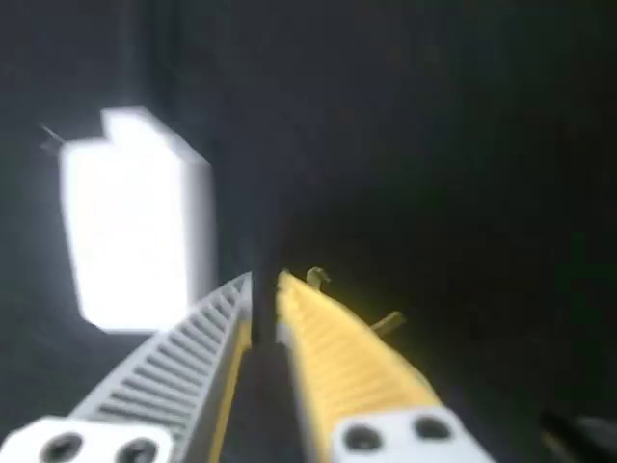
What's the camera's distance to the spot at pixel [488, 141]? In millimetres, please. 120
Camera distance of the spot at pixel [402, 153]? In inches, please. 4.9
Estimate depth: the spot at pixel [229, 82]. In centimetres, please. 12.4
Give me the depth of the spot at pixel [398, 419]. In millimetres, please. 75
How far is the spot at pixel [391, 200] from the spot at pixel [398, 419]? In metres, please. 0.067
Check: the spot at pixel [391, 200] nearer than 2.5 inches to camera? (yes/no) No
